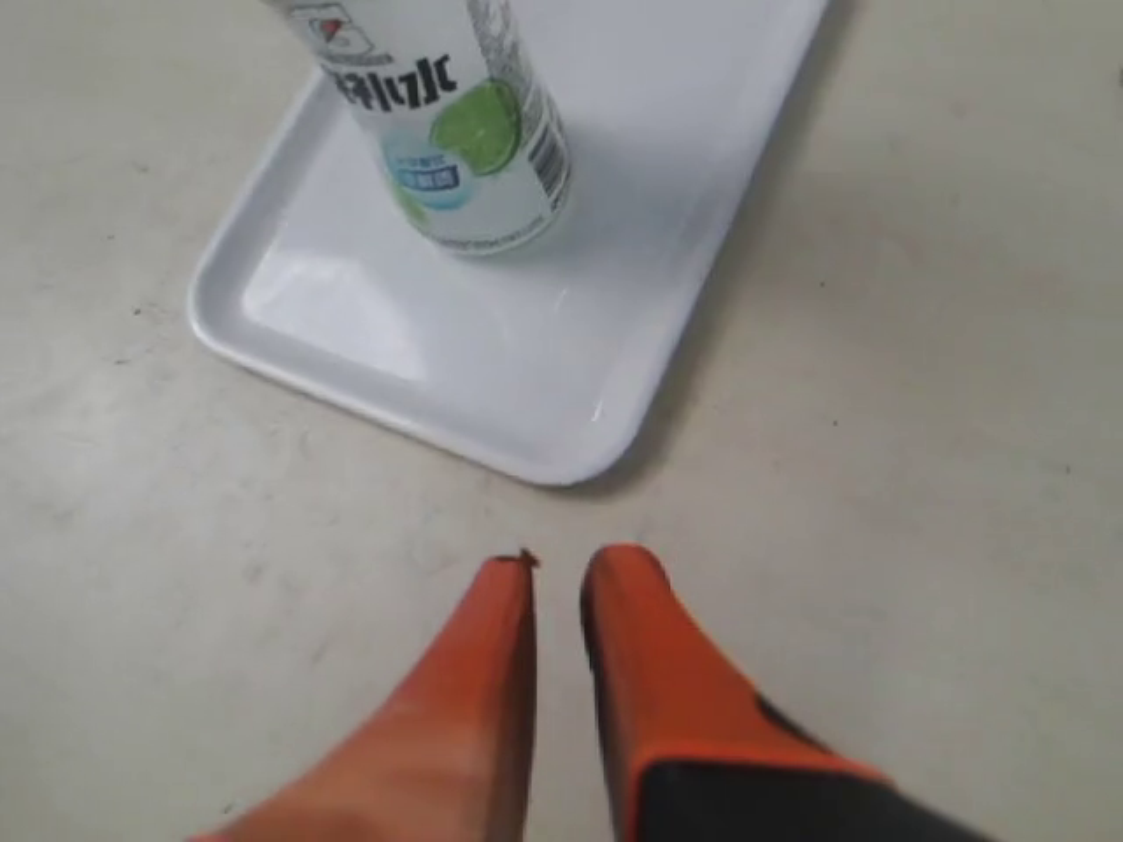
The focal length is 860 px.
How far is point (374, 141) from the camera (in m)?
0.29
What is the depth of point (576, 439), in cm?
32.1
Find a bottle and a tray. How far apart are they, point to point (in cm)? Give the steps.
Bottle: at (434, 78), depth ≈ 26.0 cm
Tray: at (520, 360), depth ≈ 33.7 cm
Gap across the image ≈ 8.5 cm
Depth gap = 33.7 − 26.0 = 7.7 cm
Distance = √(gap across the image² + depth gap²) = √(8.5² + 7.7²) = 11.5 cm
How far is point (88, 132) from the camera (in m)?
0.42
